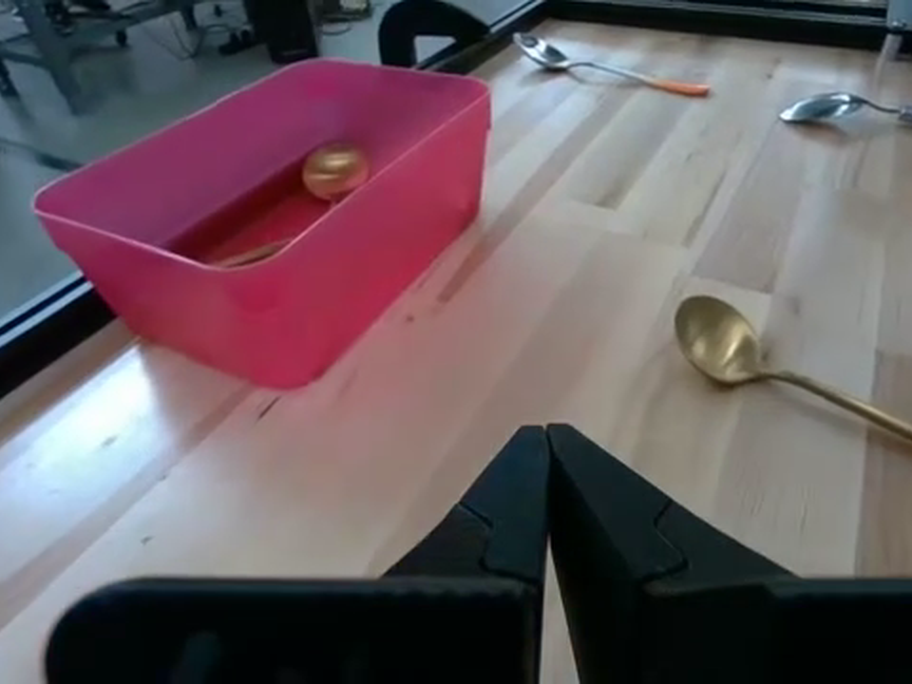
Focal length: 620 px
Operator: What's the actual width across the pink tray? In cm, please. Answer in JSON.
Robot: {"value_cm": 19.1}
